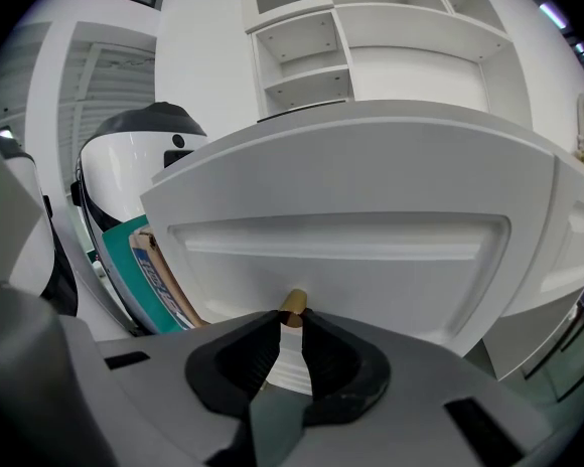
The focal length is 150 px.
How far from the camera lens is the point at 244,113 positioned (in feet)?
1.971

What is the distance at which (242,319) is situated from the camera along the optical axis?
0.081 metres

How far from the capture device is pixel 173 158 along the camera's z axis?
15.33 inches

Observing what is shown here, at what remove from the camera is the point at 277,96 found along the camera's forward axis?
0.407 metres

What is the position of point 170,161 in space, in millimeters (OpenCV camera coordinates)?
(-383, -229, 380)

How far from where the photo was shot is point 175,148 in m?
0.393

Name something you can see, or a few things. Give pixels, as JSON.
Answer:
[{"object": "small brass knob", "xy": [293, 301]}]

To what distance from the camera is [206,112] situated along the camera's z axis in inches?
25.08

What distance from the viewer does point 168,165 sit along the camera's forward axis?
1.231 ft

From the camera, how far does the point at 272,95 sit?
15.52 inches
